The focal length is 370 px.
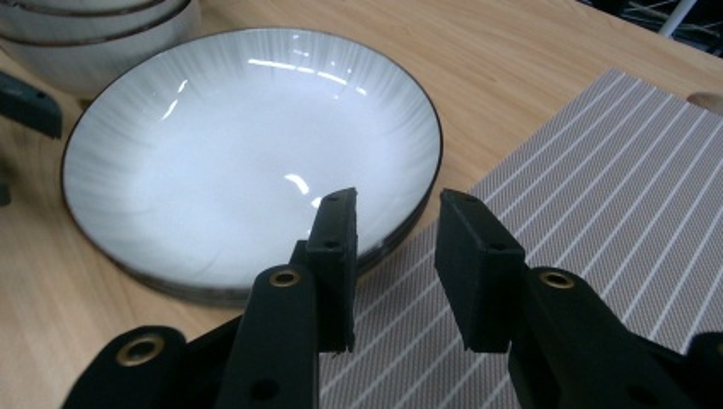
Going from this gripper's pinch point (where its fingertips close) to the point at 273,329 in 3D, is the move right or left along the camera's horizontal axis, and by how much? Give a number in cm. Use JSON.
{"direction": "left", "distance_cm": 2.2}

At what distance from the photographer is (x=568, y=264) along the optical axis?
0.647ft

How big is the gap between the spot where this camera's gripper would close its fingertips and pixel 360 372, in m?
0.083

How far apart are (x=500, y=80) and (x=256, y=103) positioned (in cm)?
19.2

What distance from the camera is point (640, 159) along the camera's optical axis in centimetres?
24.9

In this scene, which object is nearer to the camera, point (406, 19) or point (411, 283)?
point (411, 283)

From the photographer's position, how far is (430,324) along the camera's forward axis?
0.574ft

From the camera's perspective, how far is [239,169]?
0.218 metres

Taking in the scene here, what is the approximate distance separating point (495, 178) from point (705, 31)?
1.932m

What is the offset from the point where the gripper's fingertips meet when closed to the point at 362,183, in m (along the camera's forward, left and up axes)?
(0.097, 0.008, 0.018)

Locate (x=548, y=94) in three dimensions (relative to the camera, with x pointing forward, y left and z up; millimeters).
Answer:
(289, -147, 86)

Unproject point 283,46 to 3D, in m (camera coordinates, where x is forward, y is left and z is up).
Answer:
(0.243, 0.051, 0.103)

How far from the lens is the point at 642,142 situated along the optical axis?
25.9cm

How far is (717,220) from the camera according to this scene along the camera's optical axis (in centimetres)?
22.0

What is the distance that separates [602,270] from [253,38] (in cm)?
24.8

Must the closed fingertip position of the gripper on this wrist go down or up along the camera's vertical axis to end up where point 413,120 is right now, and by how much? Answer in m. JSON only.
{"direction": "up", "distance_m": 0.054}

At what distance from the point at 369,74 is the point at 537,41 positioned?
0.199m

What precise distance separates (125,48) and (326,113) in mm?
117

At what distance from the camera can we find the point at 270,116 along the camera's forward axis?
241 millimetres

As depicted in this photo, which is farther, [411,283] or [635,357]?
[411,283]

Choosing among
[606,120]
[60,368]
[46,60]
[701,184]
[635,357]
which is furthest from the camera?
[606,120]

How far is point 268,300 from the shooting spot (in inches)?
2.53

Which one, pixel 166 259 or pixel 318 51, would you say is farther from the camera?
pixel 318 51

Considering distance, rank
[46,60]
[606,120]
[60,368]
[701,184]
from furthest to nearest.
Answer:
[606,120], [701,184], [46,60], [60,368]

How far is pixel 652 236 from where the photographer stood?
211 millimetres

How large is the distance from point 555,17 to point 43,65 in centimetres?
41.7

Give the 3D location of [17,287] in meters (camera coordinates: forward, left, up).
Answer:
(0.178, 0.165, -0.040)
